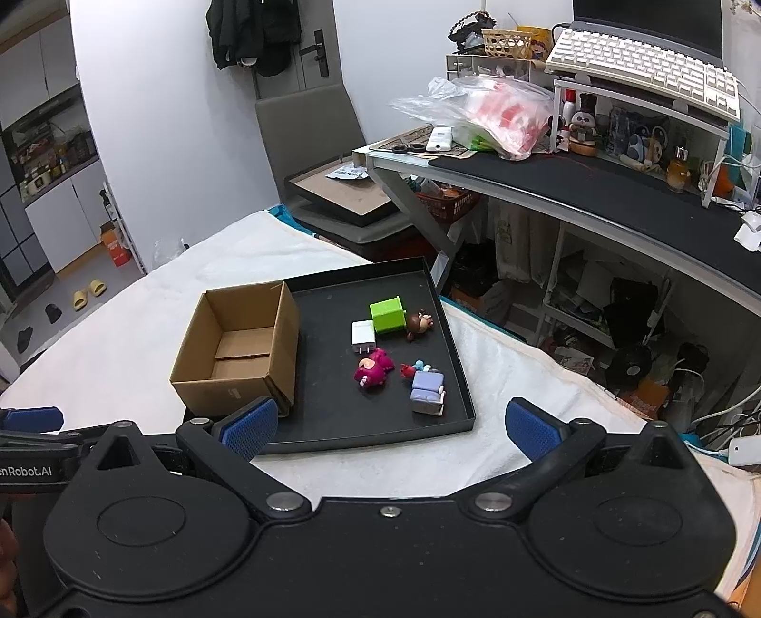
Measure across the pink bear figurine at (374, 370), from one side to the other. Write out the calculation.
True size ~ 4.6 cm
Opposite edges: (362, 358), (385, 382)
Apparent size = sqrt((385 - 362)**2 + (382 - 358)**2) = 33 px
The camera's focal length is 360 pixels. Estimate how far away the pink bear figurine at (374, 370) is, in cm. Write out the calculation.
Distance = focal length * true size / apparent size = 360 * 4.6 / 33 = 50.2 cm
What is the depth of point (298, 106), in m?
1.028
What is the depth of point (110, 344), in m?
0.624
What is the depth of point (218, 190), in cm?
168.1
